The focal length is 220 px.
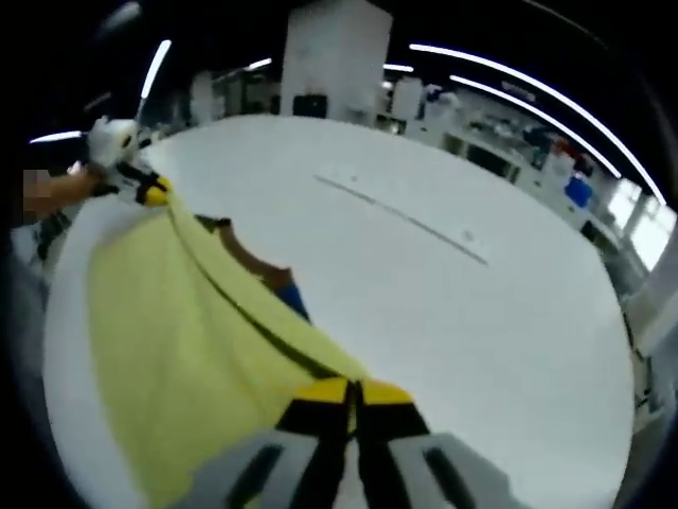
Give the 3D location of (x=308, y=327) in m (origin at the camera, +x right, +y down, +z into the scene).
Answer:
(-0.024, 0.032, 0.132)

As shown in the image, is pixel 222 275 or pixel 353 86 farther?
pixel 353 86

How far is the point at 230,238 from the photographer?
20.9 cm

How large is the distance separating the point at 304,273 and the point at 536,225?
1.753 feet

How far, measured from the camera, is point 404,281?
0.679ft

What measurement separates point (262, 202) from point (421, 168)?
1.278 feet

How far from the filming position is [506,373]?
0.143 metres

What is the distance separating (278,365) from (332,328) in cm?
5.7

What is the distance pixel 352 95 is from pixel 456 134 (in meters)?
1.389

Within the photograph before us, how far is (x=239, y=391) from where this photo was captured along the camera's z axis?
103 millimetres

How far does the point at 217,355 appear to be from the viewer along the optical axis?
11.9 centimetres

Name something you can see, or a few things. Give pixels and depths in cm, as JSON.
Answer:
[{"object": "dark garment", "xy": [249, 255], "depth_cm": 19.4}]

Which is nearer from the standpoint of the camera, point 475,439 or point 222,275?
point 475,439

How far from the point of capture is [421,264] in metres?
0.226

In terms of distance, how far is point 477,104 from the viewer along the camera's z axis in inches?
147.25

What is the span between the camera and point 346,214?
278 millimetres

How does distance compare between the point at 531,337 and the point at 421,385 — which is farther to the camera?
the point at 531,337

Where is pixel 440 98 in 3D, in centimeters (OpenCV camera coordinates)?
(166.0, -321.2, 285.2)
